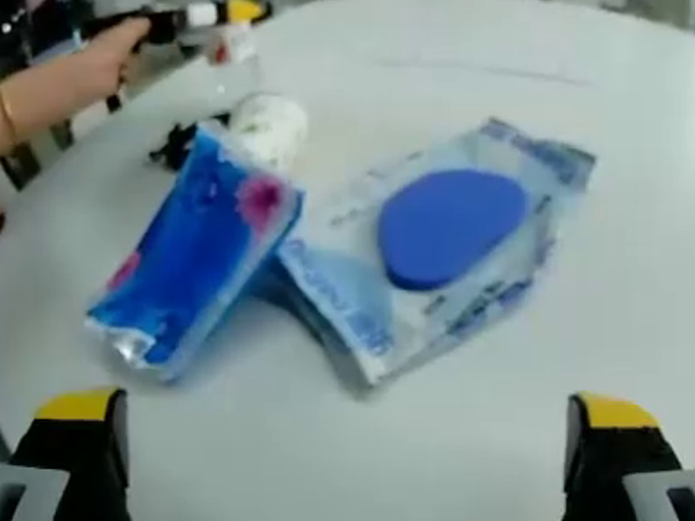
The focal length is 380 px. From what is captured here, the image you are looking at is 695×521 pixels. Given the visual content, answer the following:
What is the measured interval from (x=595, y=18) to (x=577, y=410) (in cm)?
87.1

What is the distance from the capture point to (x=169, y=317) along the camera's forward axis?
0.638 ft

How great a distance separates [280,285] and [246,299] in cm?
2.2

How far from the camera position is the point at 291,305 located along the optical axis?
214 mm

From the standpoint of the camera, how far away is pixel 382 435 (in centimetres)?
15.6

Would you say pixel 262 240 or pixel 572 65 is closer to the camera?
pixel 262 240

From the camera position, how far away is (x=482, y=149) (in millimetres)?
260

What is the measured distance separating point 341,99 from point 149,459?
1.237 feet

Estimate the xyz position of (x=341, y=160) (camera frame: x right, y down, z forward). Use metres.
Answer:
(-0.005, -0.083, 0.307)

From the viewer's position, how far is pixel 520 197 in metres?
0.226

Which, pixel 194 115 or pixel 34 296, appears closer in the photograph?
pixel 34 296

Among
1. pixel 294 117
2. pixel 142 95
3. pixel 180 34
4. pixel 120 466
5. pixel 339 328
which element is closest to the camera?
pixel 120 466

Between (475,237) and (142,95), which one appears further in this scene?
(142,95)

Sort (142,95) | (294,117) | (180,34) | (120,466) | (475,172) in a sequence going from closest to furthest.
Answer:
(120,466)
(475,172)
(294,117)
(180,34)
(142,95)

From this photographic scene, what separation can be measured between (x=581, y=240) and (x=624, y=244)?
0.032 m

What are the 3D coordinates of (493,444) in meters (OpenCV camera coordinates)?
(0.063, 0.081, 0.143)

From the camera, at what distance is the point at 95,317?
7.01 inches

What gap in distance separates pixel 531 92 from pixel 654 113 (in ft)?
0.501

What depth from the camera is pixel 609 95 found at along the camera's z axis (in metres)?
0.325

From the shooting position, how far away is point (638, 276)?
7.06 inches

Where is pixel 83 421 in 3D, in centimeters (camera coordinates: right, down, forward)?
(-6.8, 4.4, 7.5)

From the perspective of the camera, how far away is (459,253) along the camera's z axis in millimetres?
206

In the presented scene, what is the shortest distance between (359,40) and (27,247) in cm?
57.1
